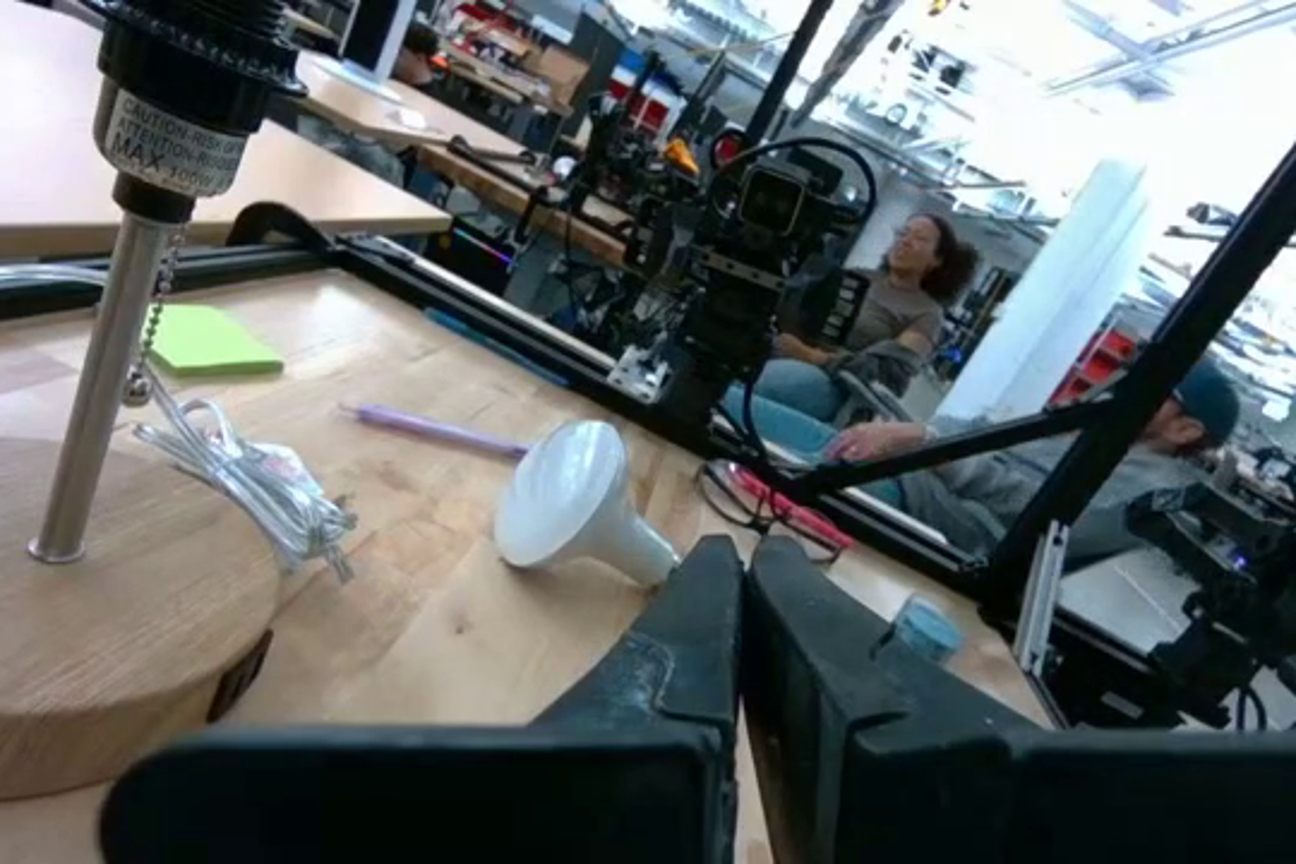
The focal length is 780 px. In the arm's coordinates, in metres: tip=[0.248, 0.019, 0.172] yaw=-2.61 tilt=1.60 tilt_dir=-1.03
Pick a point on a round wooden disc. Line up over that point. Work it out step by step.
Round wooden disc: pixel (68, 658)
Spot straight below the gripper: below the image
Offset right in the image: about -0.132 m
Offset up in the image: about 0.094 m
Image right, in the arm's axes = (cos(yaw), sin(yaw)) = (cos(-2.61), sin(-2.61)) = (-0.862, -0.507)
Image up, in the arm's axes = (-sin(yaw), cos(yaw)) = (0.507, -0.862)
Move = offset right * image right + offset up * image up = -0.132 * (-0.862, -0.507) + 0.094 * (0.507, -0.862) = (0.161, -0.014) m
Target = tip + move = (0.248, 0.019) + (0.161, -0.014) = (0.409, 0.005) m
Length of the move = sqrt(0.161^2 + (-0.014)^2) = 0.162 m
Lined up before moving (within 0.02 m)? 0.162 >= 0.02, so no
